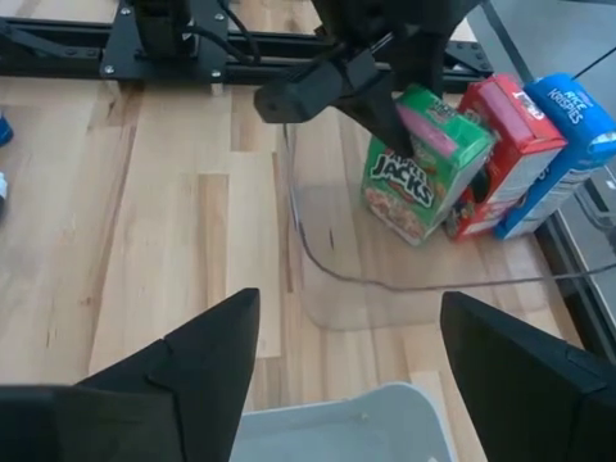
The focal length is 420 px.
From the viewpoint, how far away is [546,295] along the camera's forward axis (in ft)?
1.175

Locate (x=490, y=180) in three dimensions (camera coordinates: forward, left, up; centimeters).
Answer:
(31.3, -14.0, 3.9)

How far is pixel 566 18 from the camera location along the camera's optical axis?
2.333 meters

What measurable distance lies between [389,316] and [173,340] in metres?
0.280

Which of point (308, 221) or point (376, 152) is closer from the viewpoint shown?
point (376, 152)

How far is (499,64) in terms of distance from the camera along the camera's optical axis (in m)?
2.015

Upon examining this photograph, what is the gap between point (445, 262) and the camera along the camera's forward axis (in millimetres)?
368

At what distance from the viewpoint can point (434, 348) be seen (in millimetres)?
324

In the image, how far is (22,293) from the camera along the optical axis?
317 mm

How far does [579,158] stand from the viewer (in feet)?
0.949

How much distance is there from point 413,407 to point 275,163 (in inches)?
10.28

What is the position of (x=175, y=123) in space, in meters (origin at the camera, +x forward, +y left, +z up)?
(0.427, 0.135, 0.109)

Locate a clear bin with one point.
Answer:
[476, 277]

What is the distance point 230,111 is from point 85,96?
0.149 metres

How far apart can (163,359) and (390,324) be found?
0.933ft

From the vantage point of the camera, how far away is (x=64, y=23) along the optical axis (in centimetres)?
46.6

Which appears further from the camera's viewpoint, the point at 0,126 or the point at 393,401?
the point at 0,126

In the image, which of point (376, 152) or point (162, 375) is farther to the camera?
point (376, 152)
